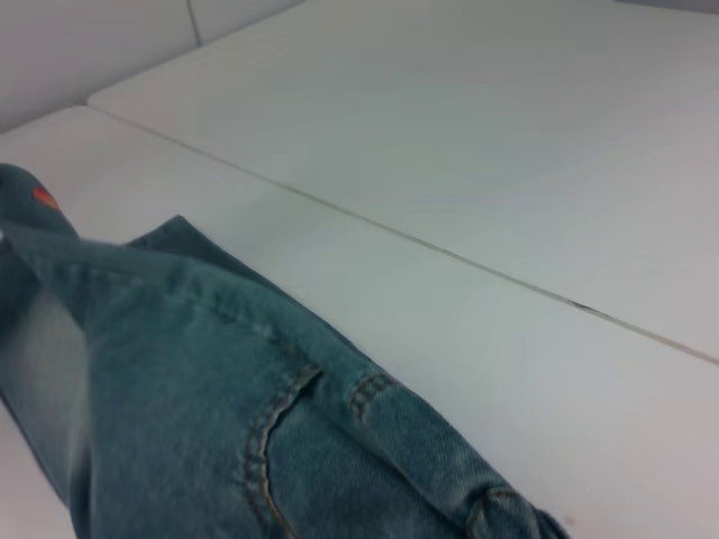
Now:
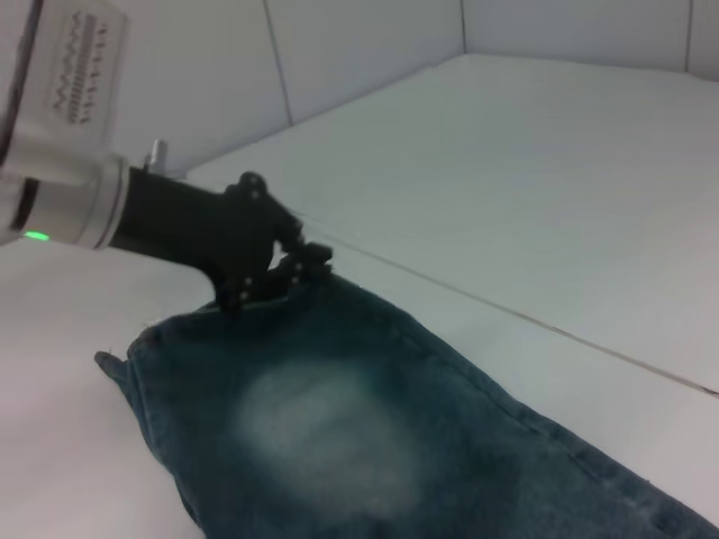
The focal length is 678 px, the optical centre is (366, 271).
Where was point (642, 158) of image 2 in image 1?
[543, 82]
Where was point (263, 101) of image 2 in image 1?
[168, 20]
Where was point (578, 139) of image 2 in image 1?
[485, 63]
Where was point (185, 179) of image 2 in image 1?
[85, 105]
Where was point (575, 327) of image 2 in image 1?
[465, 249]
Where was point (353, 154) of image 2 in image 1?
[263, 78]
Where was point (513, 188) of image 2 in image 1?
[420, 113]
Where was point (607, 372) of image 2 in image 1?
[489, 291]
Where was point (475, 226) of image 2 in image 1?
[380, 152]
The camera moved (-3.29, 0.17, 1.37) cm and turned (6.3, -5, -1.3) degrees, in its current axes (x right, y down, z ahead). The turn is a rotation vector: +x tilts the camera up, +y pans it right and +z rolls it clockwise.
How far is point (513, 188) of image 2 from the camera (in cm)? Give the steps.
Same point in image 1: (420, 113)
Lens distortion: small
Corrected for the turn = (420, 113) rotated by (-6.3, 5, 1.3) degrees = (481, 191)
Shift in x = 481 - 513 = -32 px
Pixels from centre = 481 - 366 = 115 px
Depth = (focal length * move right - pixels from centre * move ahead) / shift = (678 * (-3.29) - 115 * 1.37) / (-32) = (-2230.62 - 157.55) / (-32) = -2388.17 / (-32) = 74.6 cm
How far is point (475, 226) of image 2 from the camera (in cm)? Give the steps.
Same point in image 1: (380, 152)
Lens distortion: small
Corrected for the turn = (380, 152) rotated by (-6.3, 5, 1.3) degrees = (441, 228)
Shift in x = 441 - 475 = -34 px
Pixels from centre = 441 - 366 = 75 px
Depth = (focal length * move right - pixels from centre * move ahead) / shift = (678 * (-3.29) - 75 * 1.37) / (-34) = (-2230.62 - 102.75) / (-34) = -2333.37 / (-34) = 68.6 cm
